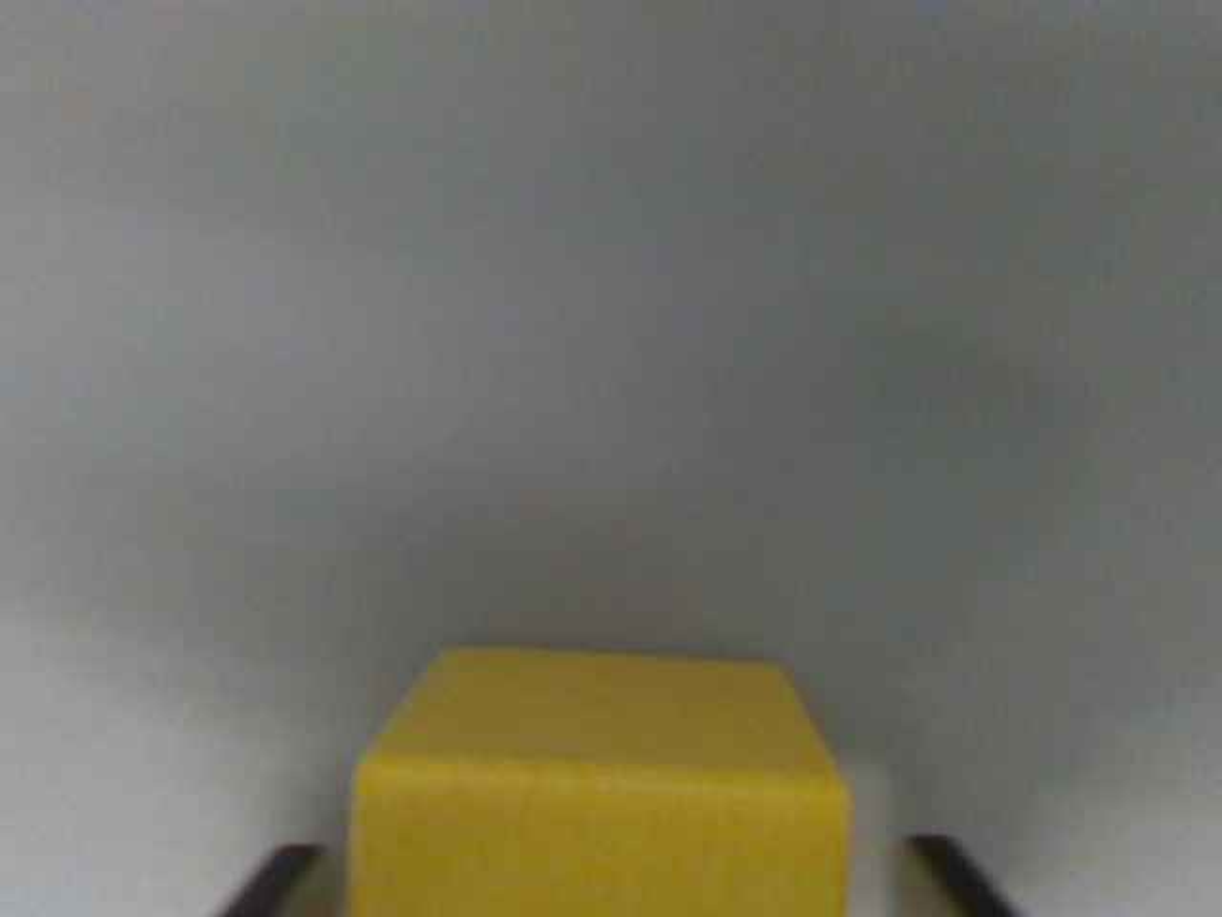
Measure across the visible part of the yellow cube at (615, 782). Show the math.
True span: about 4.3 cm
Edge pixels: (356, 782), (842, 782)
Apparent span = 842 - 356 = 486 px
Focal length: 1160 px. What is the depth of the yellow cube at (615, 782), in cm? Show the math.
Distance from the camera = focal length * true span / apparent span = 1160 * 4.3 / 486 = 10.3 cm
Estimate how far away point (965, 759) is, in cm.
14.6
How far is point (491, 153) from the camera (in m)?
0.138
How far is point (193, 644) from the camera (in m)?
0.144
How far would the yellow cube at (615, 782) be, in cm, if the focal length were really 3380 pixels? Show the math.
Distance from the camera = focal length * true span / apparent span = 3380 * 4.3 / 486 = 29.9 cm
